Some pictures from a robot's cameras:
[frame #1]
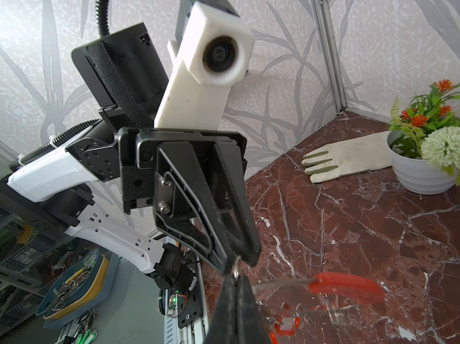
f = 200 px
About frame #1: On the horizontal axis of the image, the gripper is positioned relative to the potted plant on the left.
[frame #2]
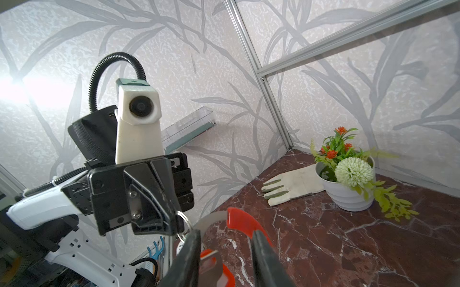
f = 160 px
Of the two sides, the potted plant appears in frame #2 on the right.
